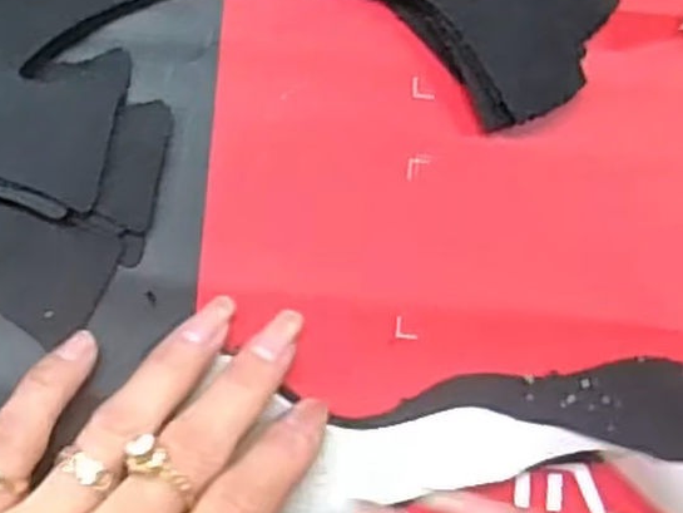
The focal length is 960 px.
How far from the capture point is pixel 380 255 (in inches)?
11.31

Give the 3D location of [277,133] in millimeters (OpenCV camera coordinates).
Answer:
(-20, -36, 281)

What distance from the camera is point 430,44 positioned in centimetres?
29.0

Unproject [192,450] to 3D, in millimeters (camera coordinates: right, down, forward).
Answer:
(-39, 49, 242)

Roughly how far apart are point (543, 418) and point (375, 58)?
116 millimetres

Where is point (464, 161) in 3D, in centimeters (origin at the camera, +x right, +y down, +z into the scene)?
(3.4, -2.9, 29.3)

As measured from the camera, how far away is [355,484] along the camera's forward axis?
10.81 inches

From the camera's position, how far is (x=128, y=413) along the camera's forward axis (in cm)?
24.3

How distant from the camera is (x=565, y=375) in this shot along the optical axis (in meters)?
0.298

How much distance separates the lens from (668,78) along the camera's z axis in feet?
1.022

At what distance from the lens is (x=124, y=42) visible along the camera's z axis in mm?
270

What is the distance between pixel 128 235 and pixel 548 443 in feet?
0.429

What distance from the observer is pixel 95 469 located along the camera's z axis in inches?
9.22

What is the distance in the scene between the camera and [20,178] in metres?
0.249

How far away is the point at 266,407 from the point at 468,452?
5.9cm
